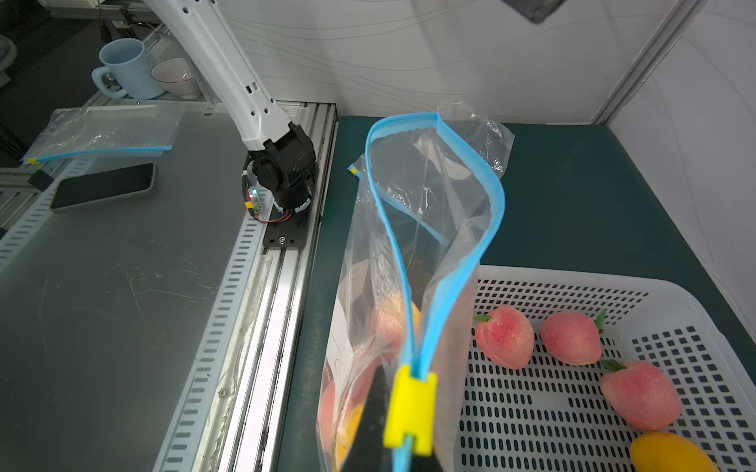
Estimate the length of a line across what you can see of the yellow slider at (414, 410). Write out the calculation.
True span: about 1.2 cm
Opposite edges: (390, 405), (434, 414)
Span in the image = sqrt((434 - 390)^2 + (414 - 405)^2) = 45 px
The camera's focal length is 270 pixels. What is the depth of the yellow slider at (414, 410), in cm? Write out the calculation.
Distance = focal length * true span / span in the image = 270 * 1.2 / 45 = 7.2 cm
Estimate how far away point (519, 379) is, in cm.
37.8
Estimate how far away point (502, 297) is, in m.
0.38
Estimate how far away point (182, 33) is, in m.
0.29
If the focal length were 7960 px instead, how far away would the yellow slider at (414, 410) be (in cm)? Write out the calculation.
Distance = focal length * true span / span in the image = 7960 * 1.2 / 45 = 212.3 cm
